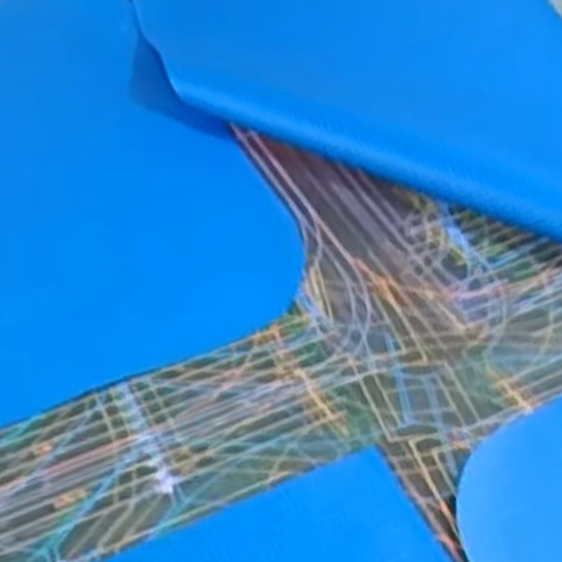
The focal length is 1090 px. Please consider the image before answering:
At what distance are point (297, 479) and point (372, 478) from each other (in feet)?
0.14

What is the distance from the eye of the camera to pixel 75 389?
2.157 ft

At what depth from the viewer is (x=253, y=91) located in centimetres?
84.1

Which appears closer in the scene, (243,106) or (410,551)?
(410,551)

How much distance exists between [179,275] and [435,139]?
0.23 meters

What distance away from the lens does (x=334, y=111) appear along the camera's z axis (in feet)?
2.73

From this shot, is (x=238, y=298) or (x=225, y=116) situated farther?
(x=225, y=116)

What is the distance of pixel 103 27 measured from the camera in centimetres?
90.1

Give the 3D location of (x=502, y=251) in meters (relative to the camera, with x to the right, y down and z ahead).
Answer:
(0.150, -0.020, 0.731)

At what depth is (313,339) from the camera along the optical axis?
67.7cm

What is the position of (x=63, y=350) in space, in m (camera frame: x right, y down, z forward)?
(-0.136, 0.044, 0.684)

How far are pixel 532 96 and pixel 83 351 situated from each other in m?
0.40

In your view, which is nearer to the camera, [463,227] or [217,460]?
[217,460]

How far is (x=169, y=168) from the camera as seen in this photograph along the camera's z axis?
0.79 metres

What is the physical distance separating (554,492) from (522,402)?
64 mm

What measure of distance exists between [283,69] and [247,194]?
0.479 feet

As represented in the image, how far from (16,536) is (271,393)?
167 millimetres

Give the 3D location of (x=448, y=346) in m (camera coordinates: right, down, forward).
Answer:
(0.104, 0.041, 0.675)

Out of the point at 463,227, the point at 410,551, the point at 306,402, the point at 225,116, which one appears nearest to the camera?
the point at 410,551

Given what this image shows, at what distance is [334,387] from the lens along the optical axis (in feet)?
2.14

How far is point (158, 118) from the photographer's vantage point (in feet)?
2.70

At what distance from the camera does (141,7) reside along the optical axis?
0.92 metres

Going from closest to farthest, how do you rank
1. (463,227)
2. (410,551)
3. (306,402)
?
(410,551), (306,402), (463,227)
